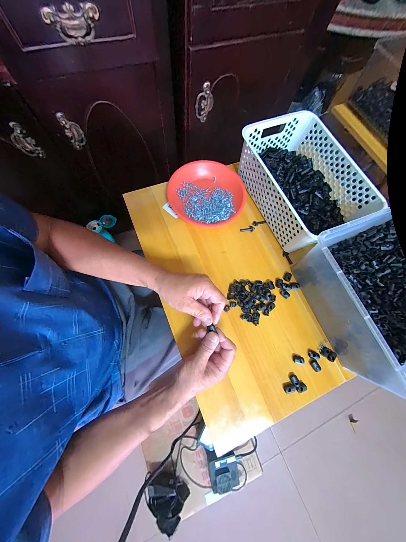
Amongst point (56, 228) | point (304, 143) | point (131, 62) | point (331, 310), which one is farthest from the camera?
point (304, 143)

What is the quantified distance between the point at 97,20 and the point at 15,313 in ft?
1.635

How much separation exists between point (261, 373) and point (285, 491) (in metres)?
1.434

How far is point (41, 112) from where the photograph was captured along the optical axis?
0.411 meters

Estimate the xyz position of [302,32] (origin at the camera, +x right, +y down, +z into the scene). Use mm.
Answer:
(236, -562, 429)

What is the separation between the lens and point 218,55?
0.417m

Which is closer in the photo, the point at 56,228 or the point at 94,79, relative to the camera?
the point at 56,228

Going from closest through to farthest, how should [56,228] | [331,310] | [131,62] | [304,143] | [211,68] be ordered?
[56,228]
[331,310]
[131,62]
[211,68]
[304,143]

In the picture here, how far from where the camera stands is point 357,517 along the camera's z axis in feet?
2.991

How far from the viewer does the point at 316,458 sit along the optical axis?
1.176 metres

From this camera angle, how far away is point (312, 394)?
1.194 ft

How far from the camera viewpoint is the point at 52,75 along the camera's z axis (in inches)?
14.46

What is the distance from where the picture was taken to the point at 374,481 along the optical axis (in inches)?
38.10

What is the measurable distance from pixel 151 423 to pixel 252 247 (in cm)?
40.1

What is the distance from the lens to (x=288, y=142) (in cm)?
50.1

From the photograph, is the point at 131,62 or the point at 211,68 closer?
the point at 131,62

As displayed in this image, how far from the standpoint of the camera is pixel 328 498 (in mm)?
1012

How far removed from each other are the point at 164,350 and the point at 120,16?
2.118 feet

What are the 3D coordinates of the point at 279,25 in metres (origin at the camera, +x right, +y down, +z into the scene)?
(0.171, -0.546, 0.405)

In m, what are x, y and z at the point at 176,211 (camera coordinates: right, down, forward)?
(-0.067, -0.151, 0.463)

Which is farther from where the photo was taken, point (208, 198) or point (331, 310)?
point (208, 198)

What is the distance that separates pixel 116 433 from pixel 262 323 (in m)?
0.324

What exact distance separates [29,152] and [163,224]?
391 millimetres
